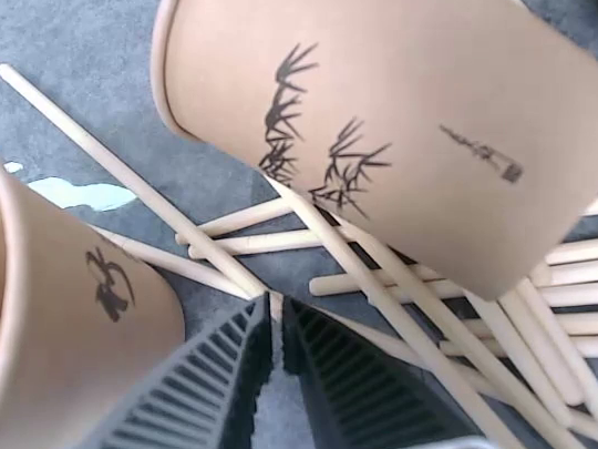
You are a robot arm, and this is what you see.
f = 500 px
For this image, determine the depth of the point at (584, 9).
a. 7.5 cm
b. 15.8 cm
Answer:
b
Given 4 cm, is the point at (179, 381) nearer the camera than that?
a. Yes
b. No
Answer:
b
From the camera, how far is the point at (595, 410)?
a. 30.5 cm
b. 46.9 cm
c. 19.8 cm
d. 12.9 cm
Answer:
d
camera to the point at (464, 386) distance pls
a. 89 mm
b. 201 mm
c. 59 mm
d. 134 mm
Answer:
d
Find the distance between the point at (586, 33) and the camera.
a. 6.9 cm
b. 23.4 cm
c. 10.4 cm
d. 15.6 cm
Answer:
d
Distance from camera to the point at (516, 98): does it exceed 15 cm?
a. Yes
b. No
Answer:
b
